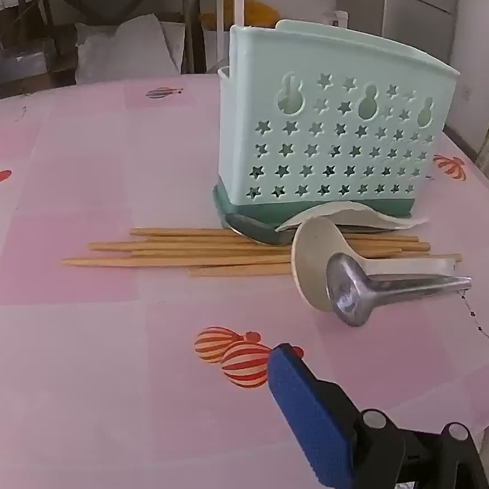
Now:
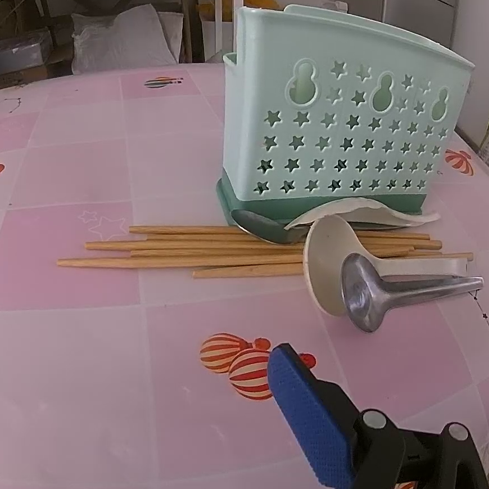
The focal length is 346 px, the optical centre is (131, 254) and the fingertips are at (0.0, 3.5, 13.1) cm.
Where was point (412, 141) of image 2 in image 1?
[398, 147]
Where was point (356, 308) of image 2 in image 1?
[345, 306]
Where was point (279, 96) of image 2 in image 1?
[268, 107]
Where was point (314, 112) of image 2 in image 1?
[302, 121]
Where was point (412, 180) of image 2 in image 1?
[401, 184]
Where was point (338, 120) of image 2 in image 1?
[325, 128]
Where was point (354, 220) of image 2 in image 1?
[342, 222]
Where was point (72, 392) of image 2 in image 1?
[73, 381]
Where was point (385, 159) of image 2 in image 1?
[373, 165]
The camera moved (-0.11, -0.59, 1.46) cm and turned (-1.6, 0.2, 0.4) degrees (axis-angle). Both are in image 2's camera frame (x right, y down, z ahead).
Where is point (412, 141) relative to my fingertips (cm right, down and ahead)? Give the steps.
Match in image 1: (398, 147)
Lens distortion: too large to triangulate
Depth by eye ≈ 16.9 cm
Right of the camera ≈ 19.4 cm
Down from the camera ≈ -7.8 cm
Offset = (right, down, depth) - fingertips = (19.4, -7.8, 16.9) - (0.0, 3.5, 13.1) = (19.4, -11.3, 3.8) cm
Would closing now pinch that exact spot? no
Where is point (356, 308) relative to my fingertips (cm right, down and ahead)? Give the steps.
Match in image 1: (345, 306)
Lens distortion: too large to triangulate
Depth by eye ≈ 15.1 cm
Right of the camera ≈ 11.8 cm
Down from the camera ≈ 2.8 cm
Offset = (right, down, depth) - fingertips = (11.8, 2.8, 15.1) - (0.0, 3.5, 13.1) = (11.8, -0.7, 2.0) cm
Would closing now pinch that exact spot? no
